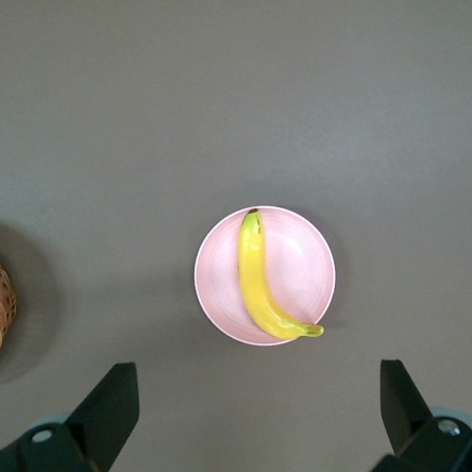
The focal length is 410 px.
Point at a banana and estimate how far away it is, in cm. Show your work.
Location: (264, 307)
Opposite edges: (239, 234), (295, 337)
Size in the image = √((295 − 239)² + (337 − 234)²) = 117 px
True size ≈ 16.0 cm
Depth = focal length × true size / size in the image = 410 × 16.0 / 117 = 56.1 cm
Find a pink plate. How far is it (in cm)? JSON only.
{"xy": [301, 270], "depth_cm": 59.4}
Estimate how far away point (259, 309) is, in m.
0.560
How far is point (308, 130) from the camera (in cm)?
59.0
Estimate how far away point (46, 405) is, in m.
0.611
